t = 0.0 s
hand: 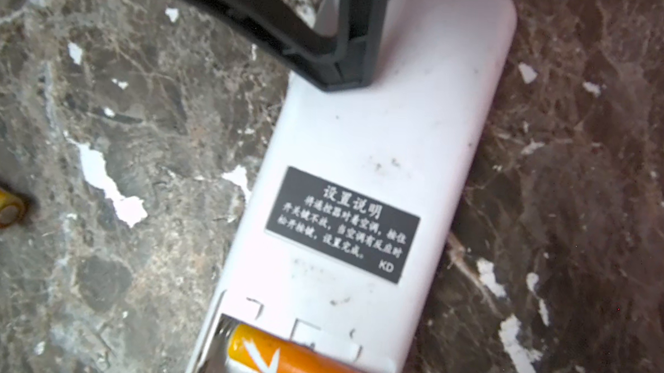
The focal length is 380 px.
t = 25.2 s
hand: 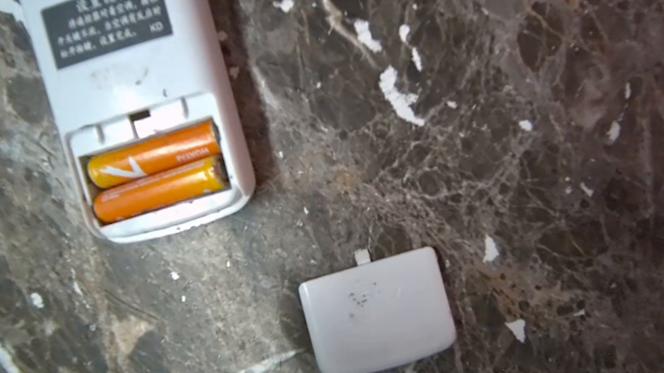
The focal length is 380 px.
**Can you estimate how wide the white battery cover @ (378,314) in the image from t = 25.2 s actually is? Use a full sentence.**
The white battery cover @ (378,314) in the image from t = 25.2 s has a width of 4.9 centimeters.

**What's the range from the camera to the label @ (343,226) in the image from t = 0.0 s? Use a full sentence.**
The label @ (343,226) in the image from t = 0.0 s sits 9.7 centimeters from the camera.

